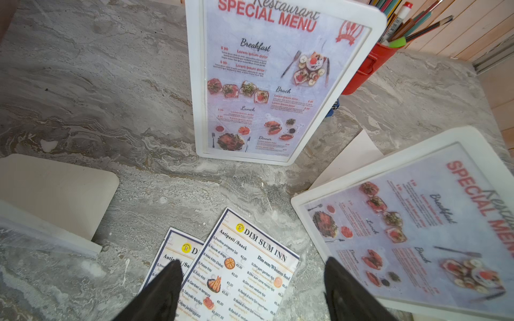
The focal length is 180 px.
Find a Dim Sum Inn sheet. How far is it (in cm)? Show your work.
Position in the image: (240, 273)
Edges: (195, 259), (277, 309)
Size in pixels = √((277 − 195)² + (309 − 259)²) = 96 px
True size ≈ 13.6 cm
Depth = focal length × true size / size in pixels = 180 × 13.6 / 96 = 25.5 cm
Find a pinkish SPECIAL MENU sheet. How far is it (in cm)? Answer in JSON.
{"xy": [281, 50], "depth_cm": 16.6}
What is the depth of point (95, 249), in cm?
22.2
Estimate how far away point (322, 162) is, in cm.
34.0
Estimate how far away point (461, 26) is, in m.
0.465
